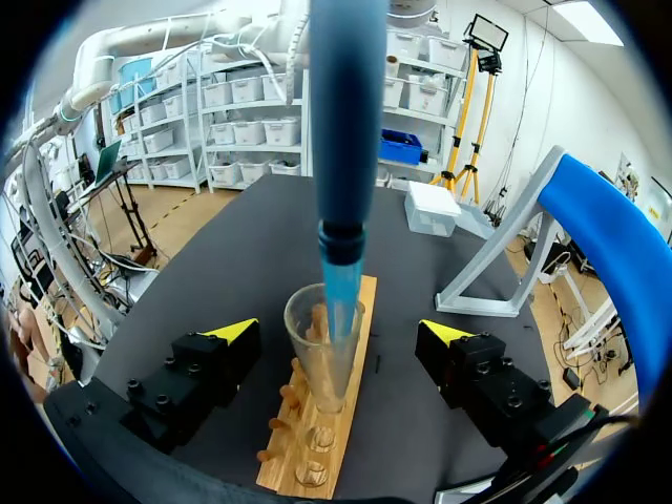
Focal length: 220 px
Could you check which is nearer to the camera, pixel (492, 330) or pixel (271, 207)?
pixel (492, 330)

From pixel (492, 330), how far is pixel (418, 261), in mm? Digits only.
182

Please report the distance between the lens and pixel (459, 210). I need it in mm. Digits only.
419

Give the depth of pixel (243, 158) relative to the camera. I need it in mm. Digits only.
2159

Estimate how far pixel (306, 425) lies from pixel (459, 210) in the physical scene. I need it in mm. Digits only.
456

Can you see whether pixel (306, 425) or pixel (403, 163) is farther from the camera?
pixel (403, 163)

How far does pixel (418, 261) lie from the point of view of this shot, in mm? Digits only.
382

